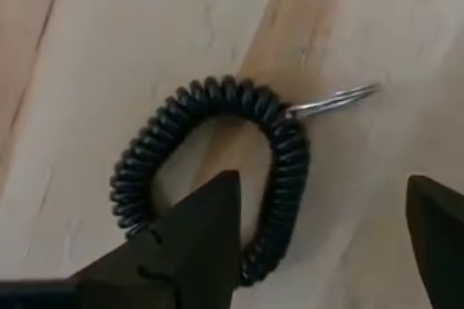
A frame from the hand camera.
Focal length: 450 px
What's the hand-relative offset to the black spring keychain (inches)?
Left 1.0 in / up 0.9 in / forward 0.3 in

